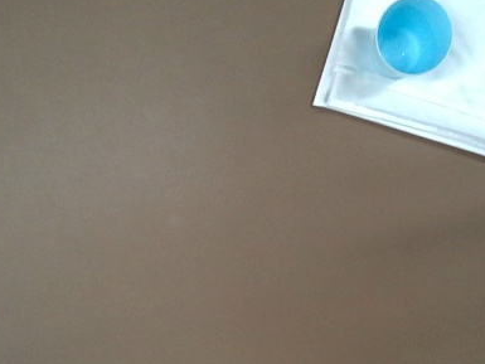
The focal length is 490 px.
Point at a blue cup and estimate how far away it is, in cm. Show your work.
Position in the image: (413, 35)
Opposite edges: (377, 35), (451, 35)
Apparent size = 451 - 377 = 74 px
Real size ~ 8.1 cm
Depth = focal length * real size / apparent size = 490 * 8.1 / 74 = 53.6 cm
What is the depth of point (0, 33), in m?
0.558
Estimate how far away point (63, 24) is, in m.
0.556
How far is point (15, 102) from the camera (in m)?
0.571
